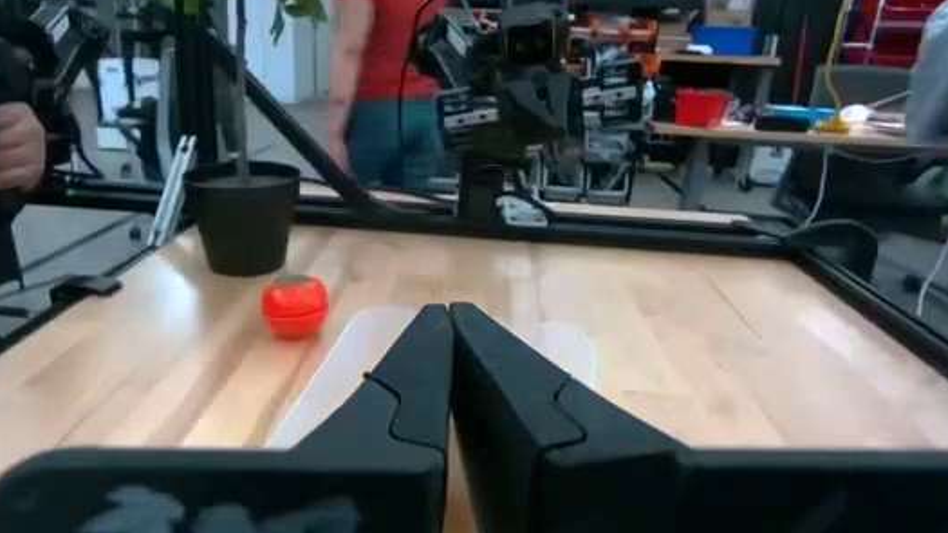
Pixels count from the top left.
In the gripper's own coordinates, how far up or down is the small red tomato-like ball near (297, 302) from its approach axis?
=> down 164 millimeters
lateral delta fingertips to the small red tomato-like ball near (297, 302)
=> left 85 millimeters
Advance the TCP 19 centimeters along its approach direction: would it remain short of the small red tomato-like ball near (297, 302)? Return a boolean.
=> true
